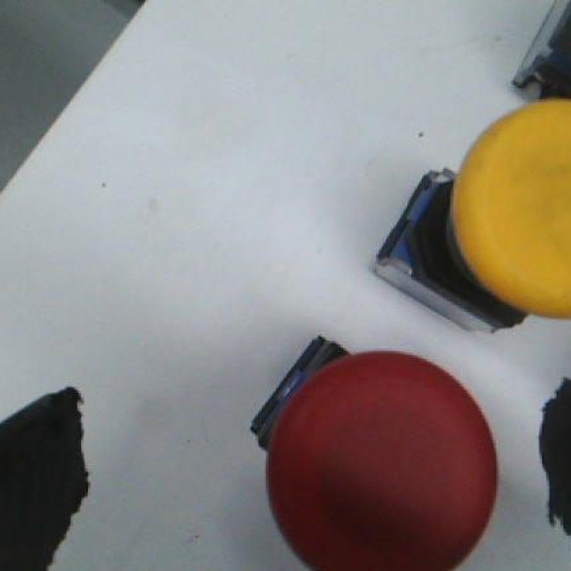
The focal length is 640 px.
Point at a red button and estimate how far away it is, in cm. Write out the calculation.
Pixel: (381, 469)
Edge pixels: (266, 472), (497, 472)
Size in pixels = 497 − 266 = 231 px
Actual size ≈ 3.8 cm
Distance = focal length × actual size / size in pixels = 640 × 3.8 / 231 = 10.5 cm
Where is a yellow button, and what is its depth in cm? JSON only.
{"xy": [563, 208], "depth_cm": 11.1}
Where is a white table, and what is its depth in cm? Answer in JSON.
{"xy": [199, 197], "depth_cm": 18.1}
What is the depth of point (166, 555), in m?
0.171
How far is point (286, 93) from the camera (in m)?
0.186
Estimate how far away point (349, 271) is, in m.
0.182
